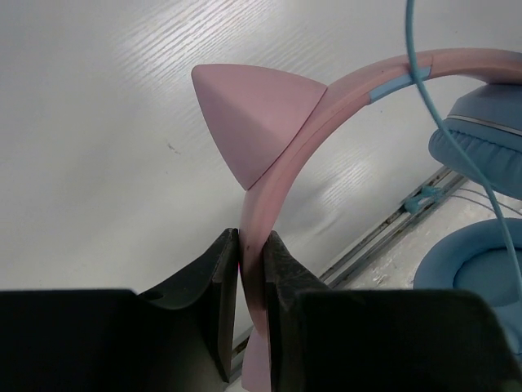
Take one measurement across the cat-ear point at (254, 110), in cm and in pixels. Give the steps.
True span ≈ 4.5 cm
Opposite edges: (199, 64), (290, 141)
Span in pixels = √((290 − 199)² + (141 − 64)²) = 119 px
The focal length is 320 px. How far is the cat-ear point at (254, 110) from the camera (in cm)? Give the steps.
Depth = focal length × true span / span in pixels = 320 × 4.5 / 119 = 12.1 cm
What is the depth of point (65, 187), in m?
0.270
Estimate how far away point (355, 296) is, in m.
0.033
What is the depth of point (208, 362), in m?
0.071
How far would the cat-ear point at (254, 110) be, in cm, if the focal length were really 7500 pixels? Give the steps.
Depth = focal length × true span / span in pixels = 7500 × 4.5 / 119 = 283.6 cm
